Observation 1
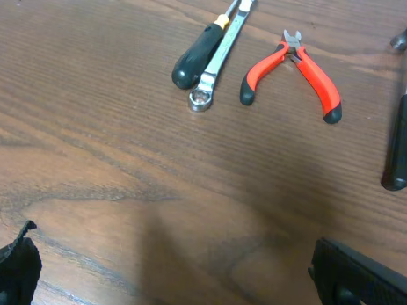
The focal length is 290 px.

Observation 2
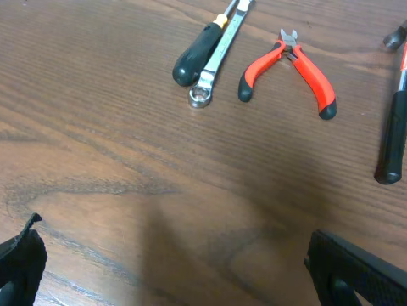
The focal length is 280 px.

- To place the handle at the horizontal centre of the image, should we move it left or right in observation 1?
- Left.
